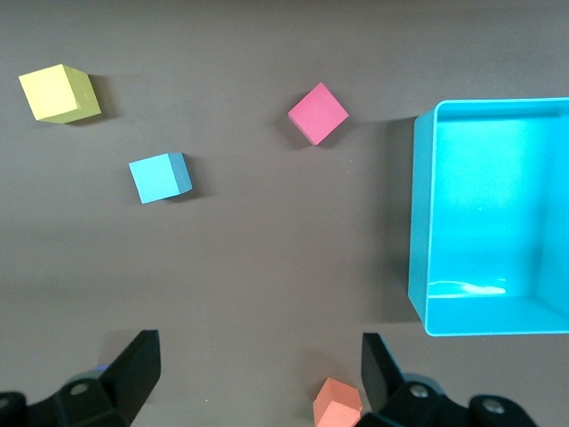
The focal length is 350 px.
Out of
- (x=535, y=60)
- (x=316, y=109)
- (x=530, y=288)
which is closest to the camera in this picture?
(x=316, y=109)

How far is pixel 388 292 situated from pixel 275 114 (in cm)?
34.6

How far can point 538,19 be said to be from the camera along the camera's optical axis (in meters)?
0.499

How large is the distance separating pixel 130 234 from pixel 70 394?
0.501 m

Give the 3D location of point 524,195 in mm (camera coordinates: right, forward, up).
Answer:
(378, 540, 31)

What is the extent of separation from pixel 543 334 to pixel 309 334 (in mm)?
406

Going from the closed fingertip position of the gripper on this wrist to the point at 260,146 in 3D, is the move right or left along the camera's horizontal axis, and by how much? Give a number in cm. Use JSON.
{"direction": "left", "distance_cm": 2.9}

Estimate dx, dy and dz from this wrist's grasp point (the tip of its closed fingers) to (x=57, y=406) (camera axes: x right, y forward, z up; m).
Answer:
(-0.055, -0.065, 0.005)

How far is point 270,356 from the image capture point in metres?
0.603

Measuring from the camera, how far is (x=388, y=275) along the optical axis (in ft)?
1.881

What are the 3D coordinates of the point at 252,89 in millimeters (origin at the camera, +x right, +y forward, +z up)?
(-51, 520, 190)

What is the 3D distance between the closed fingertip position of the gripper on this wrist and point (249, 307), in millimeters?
437

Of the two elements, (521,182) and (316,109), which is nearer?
(316,109)

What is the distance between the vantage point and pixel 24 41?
0.510m

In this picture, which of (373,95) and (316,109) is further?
(373,95)

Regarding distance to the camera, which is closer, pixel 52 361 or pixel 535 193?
pixel 535 193

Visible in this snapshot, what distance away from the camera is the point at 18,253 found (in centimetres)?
57.3

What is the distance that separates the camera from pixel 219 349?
0.602 m

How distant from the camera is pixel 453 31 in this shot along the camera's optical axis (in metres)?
0.503

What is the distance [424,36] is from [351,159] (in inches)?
8.16

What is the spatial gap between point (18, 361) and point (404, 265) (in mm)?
699

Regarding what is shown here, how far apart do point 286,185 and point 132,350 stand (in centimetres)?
43.2

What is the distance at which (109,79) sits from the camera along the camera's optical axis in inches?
20.39

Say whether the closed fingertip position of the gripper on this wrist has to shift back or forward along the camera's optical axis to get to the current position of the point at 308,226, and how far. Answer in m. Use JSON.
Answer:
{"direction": "forward", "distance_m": 0.395}

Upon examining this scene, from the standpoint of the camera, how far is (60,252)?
571 mm

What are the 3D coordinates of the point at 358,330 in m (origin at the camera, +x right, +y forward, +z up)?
(0.124, 0.593, -0.199)

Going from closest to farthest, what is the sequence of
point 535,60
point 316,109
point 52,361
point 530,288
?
point 316,109, point 535,60, point 530,288, point 52,361
